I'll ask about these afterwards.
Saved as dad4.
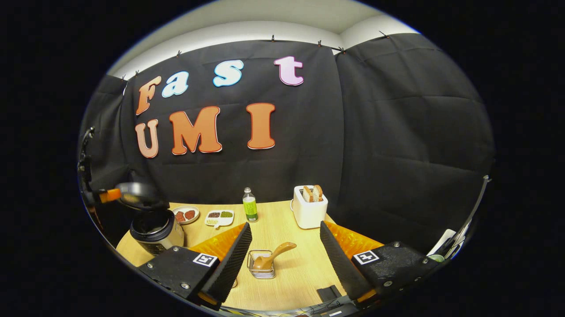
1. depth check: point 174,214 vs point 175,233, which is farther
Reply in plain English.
When point 174,214 and point 175,233 are compared by camera distance, the farther is point 174,214.
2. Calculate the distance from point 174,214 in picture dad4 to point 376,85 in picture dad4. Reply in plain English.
Point 376,85 in picture dad4 lies at a distance from point 174,214 in picture dad4 of about 1517 millimetres.
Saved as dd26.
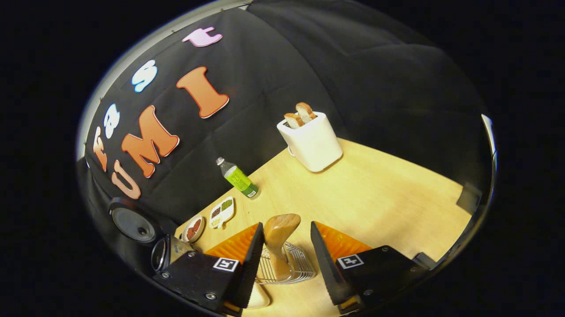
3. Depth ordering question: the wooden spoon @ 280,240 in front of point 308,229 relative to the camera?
yes
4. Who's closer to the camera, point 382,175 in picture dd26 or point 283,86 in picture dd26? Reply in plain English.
Of point 382,175 in picture dd26 and point 283,86 in picture dd26, the shallower in depth is point 382,175 in picture dd26.
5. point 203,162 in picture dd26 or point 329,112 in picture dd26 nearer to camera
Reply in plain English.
Of the two, point 203,162 in picture dd26 and point 329,112 in picture dd26, the one nearest the camera is point 203,162 in picture dd26.
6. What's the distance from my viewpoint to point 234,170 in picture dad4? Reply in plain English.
Relative to the camera, point 234,170 in picture dad4 sits at a depth of 822 millimetres.
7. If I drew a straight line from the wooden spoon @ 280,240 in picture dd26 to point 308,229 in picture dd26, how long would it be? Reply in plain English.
Taking depth into account, the wooden spoon @ 280,240 in picture dd26 and point 308,229 in picture dd26 are 194 millimetres apart.
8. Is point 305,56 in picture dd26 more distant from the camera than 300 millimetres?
yes
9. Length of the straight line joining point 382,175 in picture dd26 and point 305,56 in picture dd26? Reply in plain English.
Point 305,56 in picture dd26 lies at a distance from point 382,175 in picture dd26 of about 743 millimetres.
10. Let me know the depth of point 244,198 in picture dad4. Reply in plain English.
Along the camera's viewing axis, point 244,198 in picture dad4 is 623 millimetres out.
